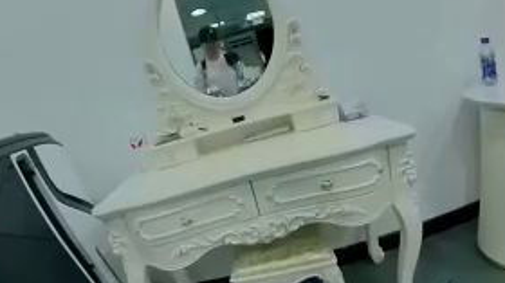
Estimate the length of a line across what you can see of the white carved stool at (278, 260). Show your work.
Physical span: about 34.6 cm
Opposite edges: (235, 255), (337, 268)
Apparent span = sqrt((337 - 235)^2 + (268 - 255)^2) = 103 px
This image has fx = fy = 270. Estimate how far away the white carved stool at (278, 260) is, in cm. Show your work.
Distance from the camera = focal length * physical span / apparent span = 270 * 34.6 / 103 = 90.7 cm
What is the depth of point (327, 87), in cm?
102.5
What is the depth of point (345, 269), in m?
1.273
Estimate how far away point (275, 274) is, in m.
0.853
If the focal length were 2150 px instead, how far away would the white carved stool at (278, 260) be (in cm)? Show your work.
Distance from the camera = focal length * physical span / apparent span = 2150 * 34.6 / 103 = 722.2 cm
